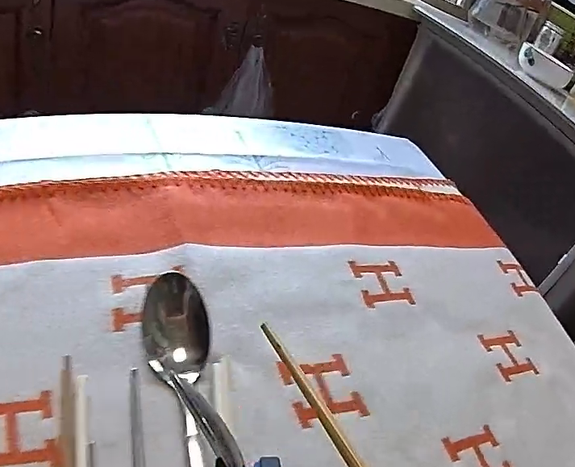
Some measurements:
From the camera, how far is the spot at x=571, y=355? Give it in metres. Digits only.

0.389

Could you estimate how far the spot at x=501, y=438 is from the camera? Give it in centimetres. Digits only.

29.1

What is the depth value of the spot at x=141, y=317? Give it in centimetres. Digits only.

28.0

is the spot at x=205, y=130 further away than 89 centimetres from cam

no

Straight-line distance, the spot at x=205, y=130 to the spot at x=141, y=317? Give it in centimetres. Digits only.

25.4

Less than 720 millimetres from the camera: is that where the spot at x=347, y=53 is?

no

